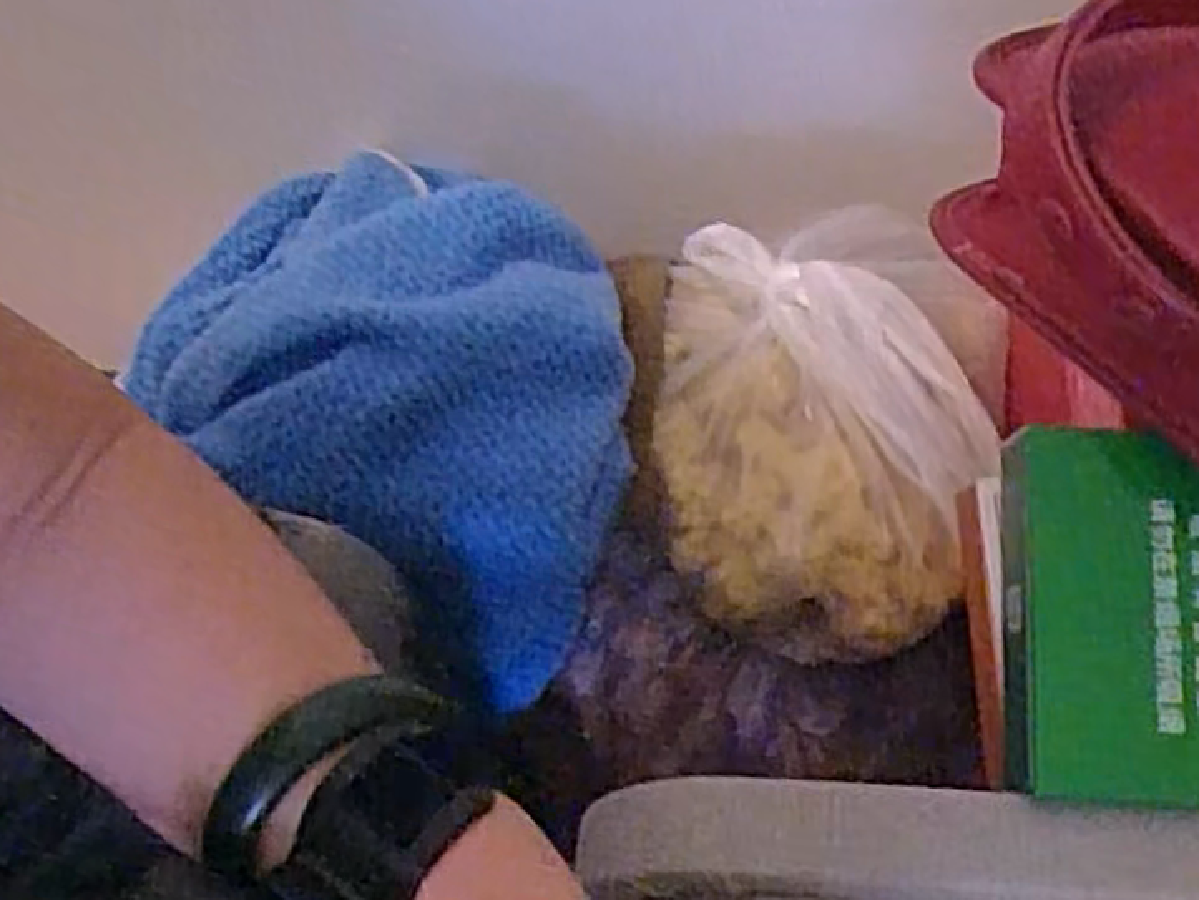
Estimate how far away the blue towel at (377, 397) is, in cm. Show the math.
Opposite edges: (165, 294), (571, 644)
Physical span ≈ 26.2 cm
Span in the image = √((571 - 165)² + (644 - 294)²) = 536 px
Focal length ≈ 1230 px
Depth = focal length · physical span / span in the image = 1230 · 26.2 / 536 = 60.1 cm
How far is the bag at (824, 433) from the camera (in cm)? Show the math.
Opposite edges: (835, 211), (835, 661)
Physical span ≈ 21.3 cm
Span in the image = 661 - 211 = 450 px
Depth = focal length · physical span / span in the image = 1230 · 21.3 / 450 = 58.2 cm
